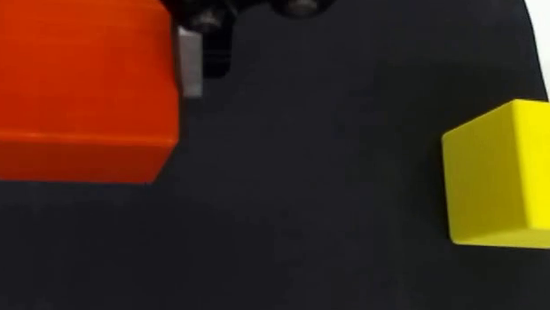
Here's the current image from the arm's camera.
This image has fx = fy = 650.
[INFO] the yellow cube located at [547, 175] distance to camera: 25.1 centimetres
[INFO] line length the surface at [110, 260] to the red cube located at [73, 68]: 10.9 centimetres
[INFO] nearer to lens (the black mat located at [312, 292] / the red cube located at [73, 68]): the red cube
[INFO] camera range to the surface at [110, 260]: 24.5 centimetres
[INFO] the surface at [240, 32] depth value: 28.6 centimetres
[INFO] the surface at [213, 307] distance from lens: 25.3 centimetres
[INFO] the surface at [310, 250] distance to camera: 27.0 centimetres
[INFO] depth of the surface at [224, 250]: 25.9 centimetres
